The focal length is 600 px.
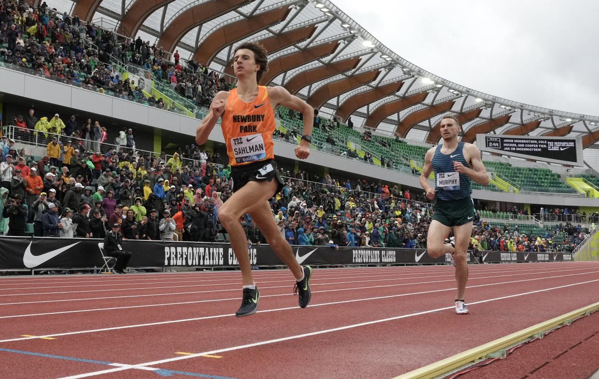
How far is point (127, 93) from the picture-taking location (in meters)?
25.9

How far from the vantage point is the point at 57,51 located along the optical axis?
23.2 meters

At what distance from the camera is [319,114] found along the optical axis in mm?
53906

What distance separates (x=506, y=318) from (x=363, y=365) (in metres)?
3.06

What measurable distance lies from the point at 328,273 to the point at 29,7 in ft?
52.4

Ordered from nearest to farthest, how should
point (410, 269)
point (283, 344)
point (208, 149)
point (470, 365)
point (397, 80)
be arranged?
point (470, 365) < point (283, 344) < point (410, 269) < point (208, 149) < point (397, 80)

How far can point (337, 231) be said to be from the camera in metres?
23.3

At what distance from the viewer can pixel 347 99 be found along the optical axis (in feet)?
179

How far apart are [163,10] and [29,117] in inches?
749

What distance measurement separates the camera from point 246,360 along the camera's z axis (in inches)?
146

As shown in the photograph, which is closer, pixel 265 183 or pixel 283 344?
pixel 283 344

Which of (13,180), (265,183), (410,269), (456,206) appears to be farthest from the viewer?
(410,269)

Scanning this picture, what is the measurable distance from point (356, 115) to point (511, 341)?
5465 centimetres

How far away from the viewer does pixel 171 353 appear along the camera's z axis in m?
3.89

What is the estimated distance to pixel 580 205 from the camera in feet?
205

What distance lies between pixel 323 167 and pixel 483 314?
3328 centimetres

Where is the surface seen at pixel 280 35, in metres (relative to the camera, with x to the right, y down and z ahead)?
(-1.23, -10.15, 39.72)

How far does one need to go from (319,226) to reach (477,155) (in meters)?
17.1

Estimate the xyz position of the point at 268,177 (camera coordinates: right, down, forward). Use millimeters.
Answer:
(-267, -103, 5160)

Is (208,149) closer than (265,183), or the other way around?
(265,183)

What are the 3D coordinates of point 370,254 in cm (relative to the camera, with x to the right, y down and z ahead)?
(288, 266, 2456)

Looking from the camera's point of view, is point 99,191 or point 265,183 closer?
point 265,183

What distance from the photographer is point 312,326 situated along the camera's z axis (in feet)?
17.4
